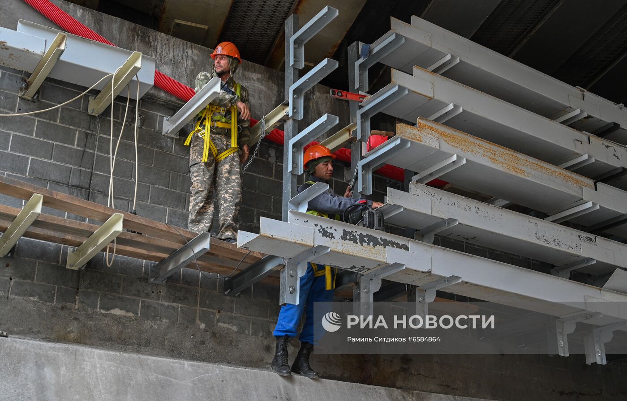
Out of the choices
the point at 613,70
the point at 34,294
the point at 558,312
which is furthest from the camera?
the point at 613,70

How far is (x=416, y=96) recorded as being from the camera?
22.9 ft

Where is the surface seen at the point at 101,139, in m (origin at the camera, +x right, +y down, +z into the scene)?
(-2.15, -0.62, 7.29)

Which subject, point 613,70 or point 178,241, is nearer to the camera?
point 178,241

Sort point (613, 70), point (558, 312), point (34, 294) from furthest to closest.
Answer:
point (613, 70), point (558, 312), point (34, 294)

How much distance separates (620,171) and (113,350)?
5.92 m

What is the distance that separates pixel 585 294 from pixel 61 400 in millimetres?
5186

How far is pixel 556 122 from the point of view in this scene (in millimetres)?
7887

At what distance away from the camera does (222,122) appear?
7.55m

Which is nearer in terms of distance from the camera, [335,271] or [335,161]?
[335,271]

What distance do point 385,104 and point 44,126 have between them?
3.34 m

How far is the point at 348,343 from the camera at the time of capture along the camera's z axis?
316 inches

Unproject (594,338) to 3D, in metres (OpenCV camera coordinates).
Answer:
(3.14, 1.54, 8.02)

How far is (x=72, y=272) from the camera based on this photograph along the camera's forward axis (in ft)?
21.7

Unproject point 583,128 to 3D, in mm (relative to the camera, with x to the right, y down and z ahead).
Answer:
(3238, -863, 8617)

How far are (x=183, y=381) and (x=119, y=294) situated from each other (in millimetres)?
1415

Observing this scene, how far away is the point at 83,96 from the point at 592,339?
6110mm

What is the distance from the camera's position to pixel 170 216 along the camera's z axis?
7406mm

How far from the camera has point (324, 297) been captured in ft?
23.8

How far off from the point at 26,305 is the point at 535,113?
5.87m

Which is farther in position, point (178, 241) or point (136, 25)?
point (136, 25)

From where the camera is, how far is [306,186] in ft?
22.8

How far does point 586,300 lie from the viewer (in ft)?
24.3
